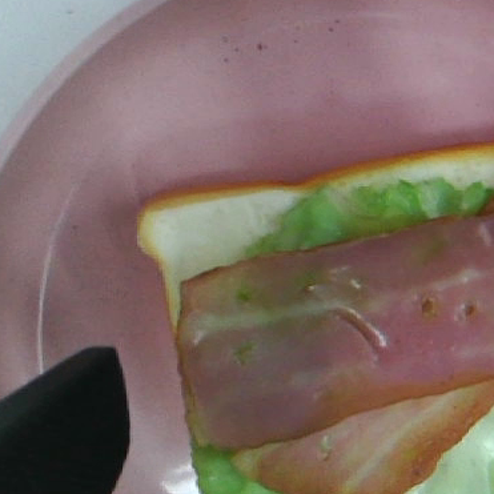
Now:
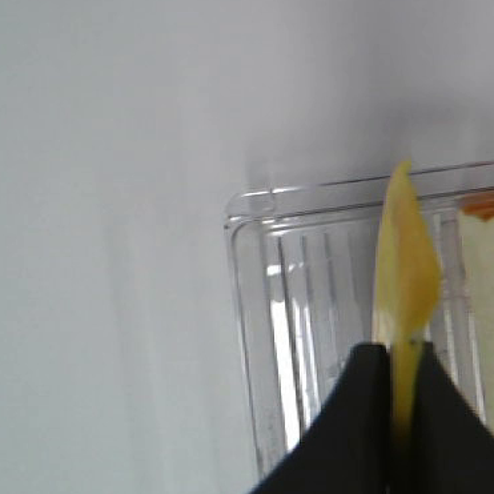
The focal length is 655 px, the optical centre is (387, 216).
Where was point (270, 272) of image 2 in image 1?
out of view
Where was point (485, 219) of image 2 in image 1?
out of view
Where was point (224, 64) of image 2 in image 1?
out of view
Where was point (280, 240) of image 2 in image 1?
out of view
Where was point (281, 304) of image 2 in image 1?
out of view
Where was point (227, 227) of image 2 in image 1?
out of view
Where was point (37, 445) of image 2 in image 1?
out of view
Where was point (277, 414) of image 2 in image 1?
out of view
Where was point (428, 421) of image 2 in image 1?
on the gripper
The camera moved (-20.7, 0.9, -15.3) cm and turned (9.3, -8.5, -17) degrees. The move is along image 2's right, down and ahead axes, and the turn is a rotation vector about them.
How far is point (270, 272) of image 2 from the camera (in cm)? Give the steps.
Match in image 1: out of view, so can't triangulate
Estimated depth ≈ 31.8 cm
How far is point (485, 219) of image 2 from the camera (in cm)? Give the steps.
Match in image 1: out of view, so can't triangulate
Estimated depth ≈ 28.0 cm
